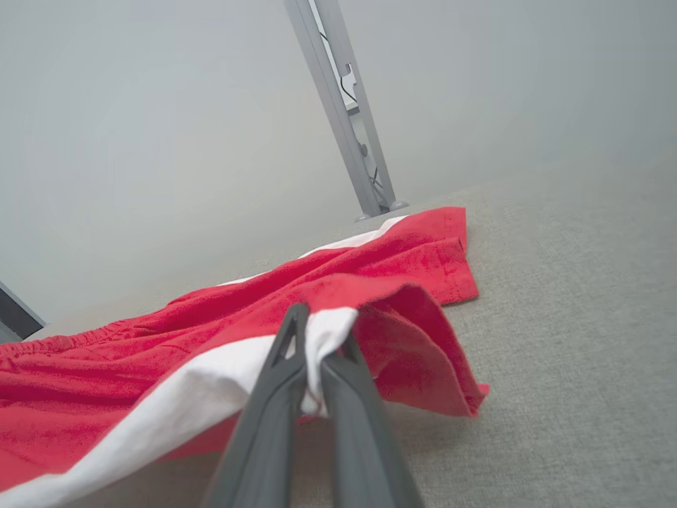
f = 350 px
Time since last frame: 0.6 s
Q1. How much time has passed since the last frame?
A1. It has been 0.6 s since the last frame.

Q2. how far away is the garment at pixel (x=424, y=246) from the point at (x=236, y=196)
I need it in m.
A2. approx 0.505m

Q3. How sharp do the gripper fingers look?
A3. Blurry and out of focus.

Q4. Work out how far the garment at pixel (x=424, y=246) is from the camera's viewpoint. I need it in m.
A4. 0.278m from the camera.

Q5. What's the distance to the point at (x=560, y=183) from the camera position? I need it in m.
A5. Somewhere near 0.335m.

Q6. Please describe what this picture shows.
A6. A gripper is pinching the white stripe of a red piece of clothing that lies on a grey surface, with a metal post standing behind it.

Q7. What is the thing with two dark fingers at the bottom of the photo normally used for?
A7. It is used for grasping and picking things up.

